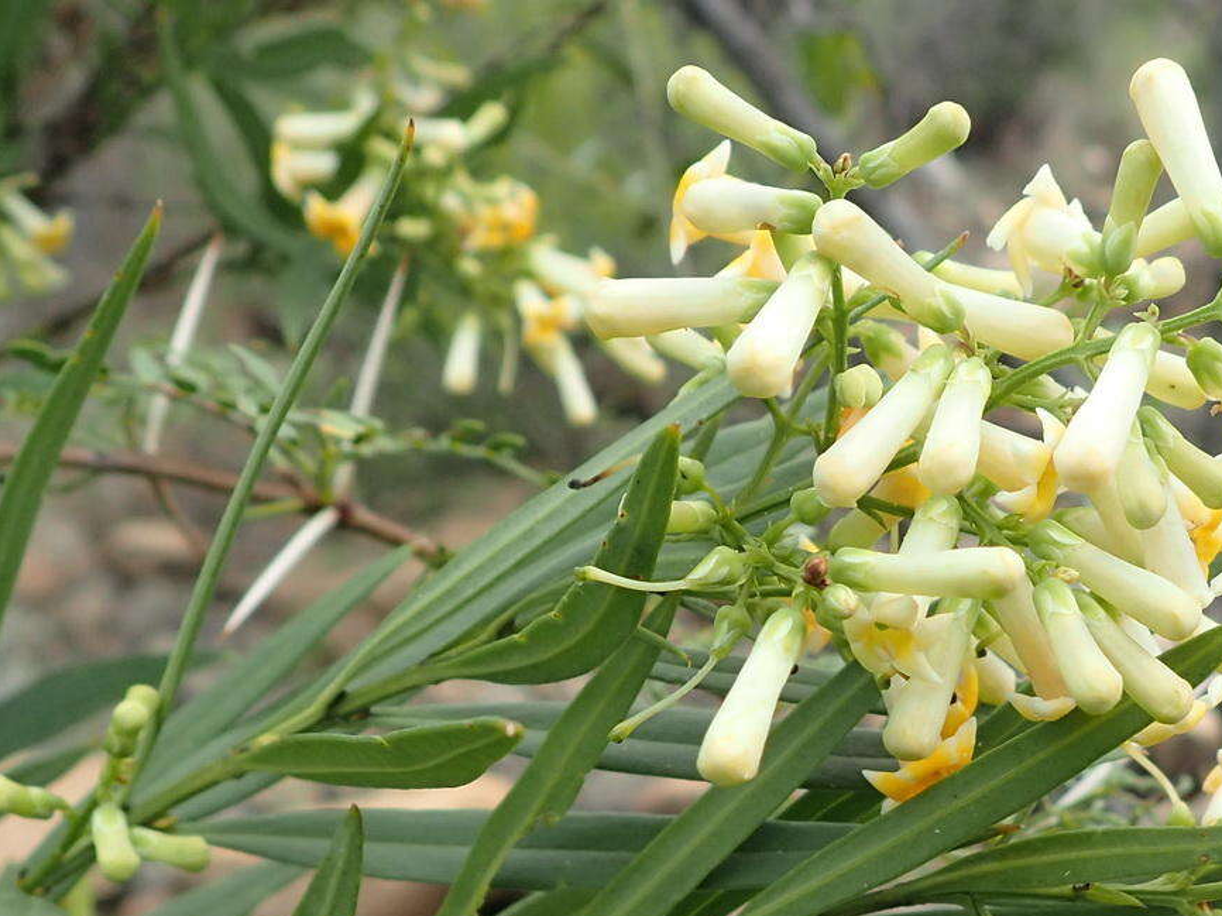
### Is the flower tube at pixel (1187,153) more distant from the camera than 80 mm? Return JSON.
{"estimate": true}

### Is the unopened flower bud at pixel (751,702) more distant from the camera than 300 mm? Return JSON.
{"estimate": false}

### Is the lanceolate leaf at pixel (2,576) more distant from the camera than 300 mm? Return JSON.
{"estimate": false}

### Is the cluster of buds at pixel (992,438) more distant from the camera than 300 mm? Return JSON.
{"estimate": false}

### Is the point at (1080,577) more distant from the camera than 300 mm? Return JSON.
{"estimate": false}

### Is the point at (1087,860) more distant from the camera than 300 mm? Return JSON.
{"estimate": false}

